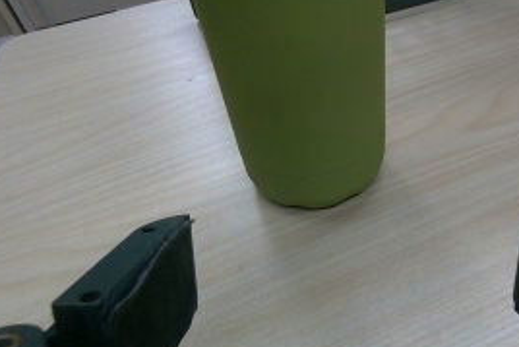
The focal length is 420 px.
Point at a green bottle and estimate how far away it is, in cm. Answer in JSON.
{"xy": [291, 24], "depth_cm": 14.0}
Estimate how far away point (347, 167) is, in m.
0.185
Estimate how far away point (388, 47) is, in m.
0.312
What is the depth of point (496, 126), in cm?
23.0
